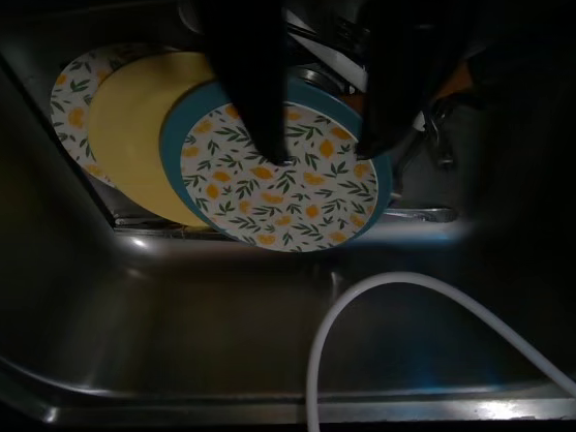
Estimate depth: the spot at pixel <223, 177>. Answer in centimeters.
It's about 36.9 centimeters away.

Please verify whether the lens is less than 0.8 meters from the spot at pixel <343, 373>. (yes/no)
Yes

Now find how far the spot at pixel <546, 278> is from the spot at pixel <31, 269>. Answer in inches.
Straight line: 17.5 inches.

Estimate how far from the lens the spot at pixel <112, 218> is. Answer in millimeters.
About 436 millimeters from the camera.

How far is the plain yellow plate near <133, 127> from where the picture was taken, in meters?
Close to 0.348 meters.

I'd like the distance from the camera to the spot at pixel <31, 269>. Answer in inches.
The depth is 13.6 inches.

